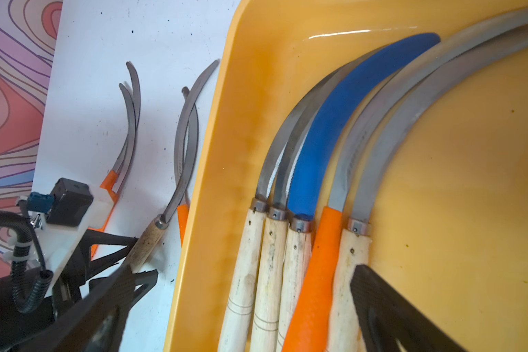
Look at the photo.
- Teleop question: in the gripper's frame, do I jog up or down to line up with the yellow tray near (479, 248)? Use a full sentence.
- For pointing at the yellow tray near (479, 248), the required vertical shift in gripper coordinates is down.
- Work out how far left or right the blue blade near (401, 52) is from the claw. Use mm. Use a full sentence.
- The sideways correction needed to align the end effector with the blue blade near (401, 52) is 116 mm right.
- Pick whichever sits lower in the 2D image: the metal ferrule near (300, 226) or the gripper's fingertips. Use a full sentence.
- In the 2D image, the gripper's fingertips appear lower than the metal ferrule near (300, 226).
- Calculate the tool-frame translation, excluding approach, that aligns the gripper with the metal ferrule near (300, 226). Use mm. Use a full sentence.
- The alignment correction needed for the metal ferrule near (300, 226) in gripper coordinates is 44 mm right and 50 mm down.
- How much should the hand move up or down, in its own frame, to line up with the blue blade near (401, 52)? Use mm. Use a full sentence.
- The up/down move of the end effector in its own frame that lines it up with the blue blade near (401, 52) is 70 mm up.
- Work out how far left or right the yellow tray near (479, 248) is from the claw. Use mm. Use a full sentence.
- The sideways correction needed to align the end effector with the yellow tray near (479, 248) is 148 mm right.
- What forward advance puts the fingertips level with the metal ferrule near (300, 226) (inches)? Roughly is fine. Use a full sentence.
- To be level with the metal ferrule near (300, 226), the gripper must still advance 3 in.
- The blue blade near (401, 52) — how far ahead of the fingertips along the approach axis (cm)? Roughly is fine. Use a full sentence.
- The along-axis distance from the fingertips to the blue blade near (401, 52) works out to 12 cm.
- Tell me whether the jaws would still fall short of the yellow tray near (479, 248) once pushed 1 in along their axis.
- yes
